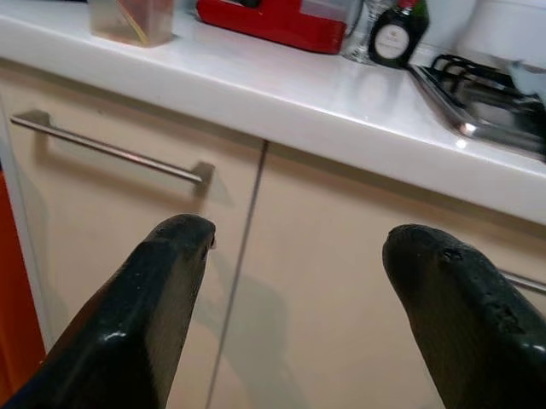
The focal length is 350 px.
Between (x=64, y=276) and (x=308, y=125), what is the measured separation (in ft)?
1.322

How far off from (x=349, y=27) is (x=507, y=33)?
0.238 m

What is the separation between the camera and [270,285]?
0.375 metres

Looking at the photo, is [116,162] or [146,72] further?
[116,162]

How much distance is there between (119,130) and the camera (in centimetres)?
32.0

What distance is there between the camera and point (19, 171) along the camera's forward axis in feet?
1.282

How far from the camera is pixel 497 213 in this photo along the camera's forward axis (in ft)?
0.868

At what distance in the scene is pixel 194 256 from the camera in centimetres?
8.5

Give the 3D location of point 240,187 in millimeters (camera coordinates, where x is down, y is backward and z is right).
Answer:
(-12, -322, -28)

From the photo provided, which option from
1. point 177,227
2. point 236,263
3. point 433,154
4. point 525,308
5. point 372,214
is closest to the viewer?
point 525,308

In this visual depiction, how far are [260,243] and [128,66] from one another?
7.91 inches

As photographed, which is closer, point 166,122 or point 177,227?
point 177,227

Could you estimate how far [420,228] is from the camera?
9.2cm

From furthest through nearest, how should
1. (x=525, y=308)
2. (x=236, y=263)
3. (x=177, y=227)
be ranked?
(x=236, y=263) > (x=177, y=227) > (x=525, y=308)

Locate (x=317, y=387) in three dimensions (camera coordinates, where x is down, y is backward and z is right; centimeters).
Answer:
(23.9, -43.4, 6.1)

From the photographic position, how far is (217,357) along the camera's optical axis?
0.459m

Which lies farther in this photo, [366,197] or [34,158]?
[34,158]

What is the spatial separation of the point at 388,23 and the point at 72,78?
1.775ft

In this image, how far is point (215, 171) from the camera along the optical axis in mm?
318

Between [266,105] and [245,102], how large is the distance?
0.017 meters

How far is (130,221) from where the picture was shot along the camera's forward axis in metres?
0.378

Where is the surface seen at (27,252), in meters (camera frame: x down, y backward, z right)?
(0.072, -0.464, -0.328)

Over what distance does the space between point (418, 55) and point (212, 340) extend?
644 millimetres
